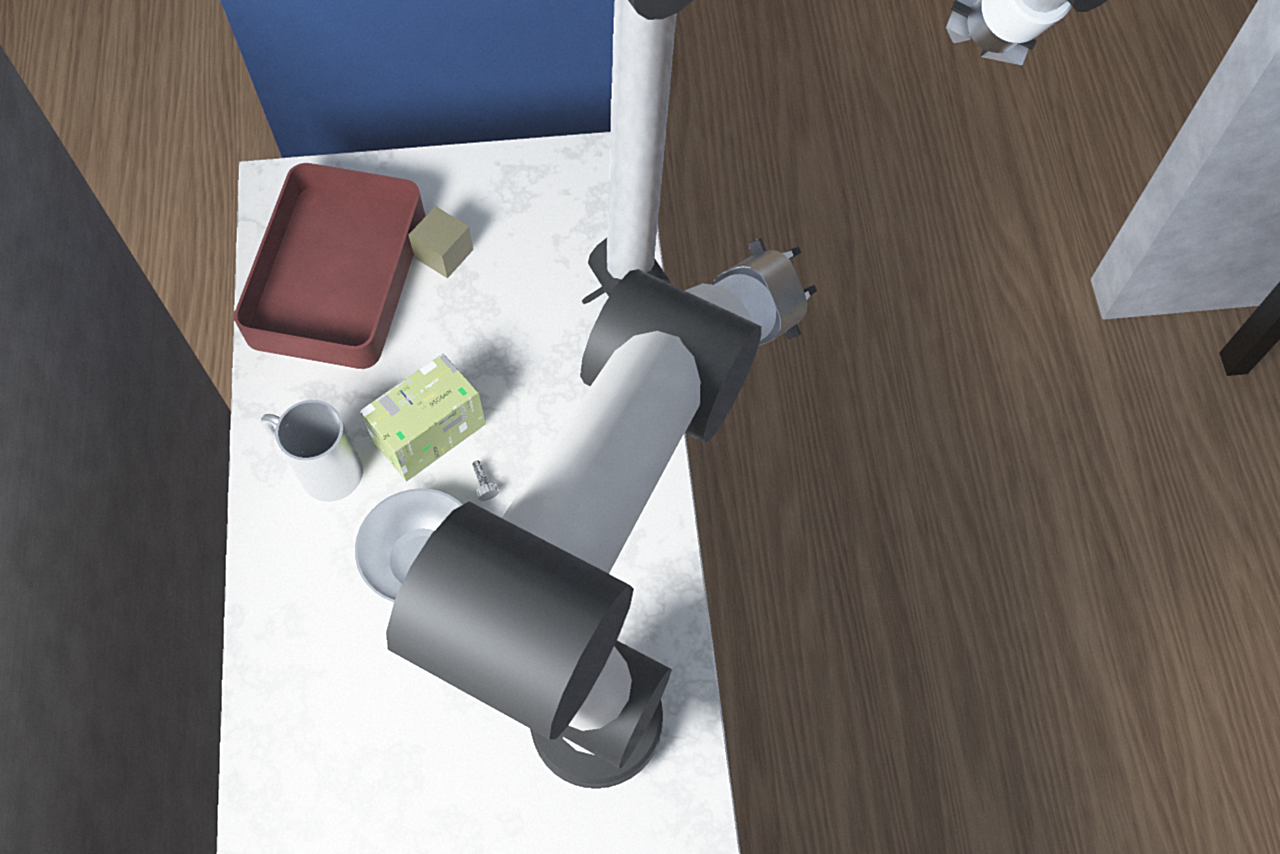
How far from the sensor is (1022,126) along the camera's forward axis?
8.928ft

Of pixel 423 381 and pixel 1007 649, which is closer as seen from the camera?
pixel 423 381

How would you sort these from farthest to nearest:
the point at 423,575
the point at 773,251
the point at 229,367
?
the point at 229,367
the point at 773,251
the point at 423,575

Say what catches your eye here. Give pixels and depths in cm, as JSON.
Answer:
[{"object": "cube", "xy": [441, 242], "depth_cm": 153.2}, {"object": "mug", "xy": [312, 439], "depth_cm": 144.4}]

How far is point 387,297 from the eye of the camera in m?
1.507

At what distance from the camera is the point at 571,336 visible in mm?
1537

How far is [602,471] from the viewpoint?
0.858 m

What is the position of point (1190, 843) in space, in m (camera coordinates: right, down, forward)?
(0.887, 0.671, 2.110)

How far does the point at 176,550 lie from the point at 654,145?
110.4cm

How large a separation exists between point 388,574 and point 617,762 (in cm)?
36.2

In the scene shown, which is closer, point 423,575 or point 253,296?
point 423,575

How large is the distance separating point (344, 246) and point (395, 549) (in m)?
0.400

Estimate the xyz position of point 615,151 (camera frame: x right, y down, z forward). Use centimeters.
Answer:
(-2.2, -24.2, 115.0)

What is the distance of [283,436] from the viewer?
137.8 cm

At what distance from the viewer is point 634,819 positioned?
51.29 inches

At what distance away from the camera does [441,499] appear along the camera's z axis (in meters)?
1.408

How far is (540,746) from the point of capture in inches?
51.11

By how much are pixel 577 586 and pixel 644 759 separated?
0.595m
